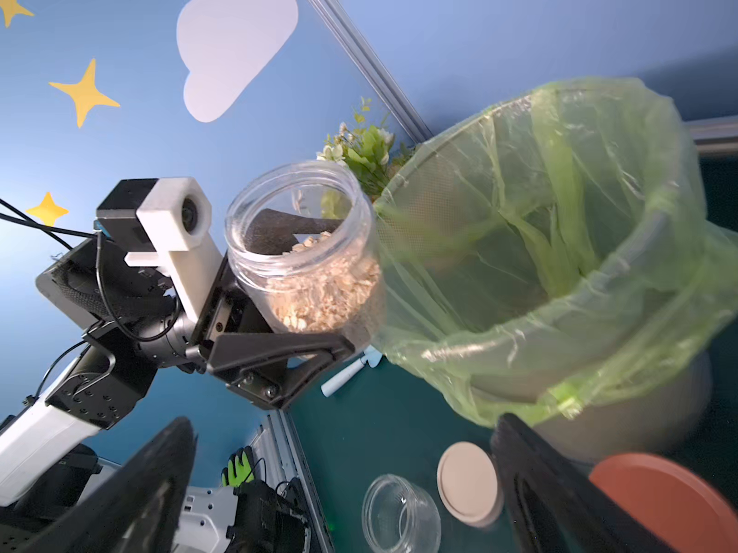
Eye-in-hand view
**Question:** Is it false or true that the jar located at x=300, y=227 lies on the side of the lid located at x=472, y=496 opposite the right?
**Answer:** true

**Question:** If every pixel's x is replaced by the image width minus x, which side of the jar does the lid land on, right or left?
**Answer:** left

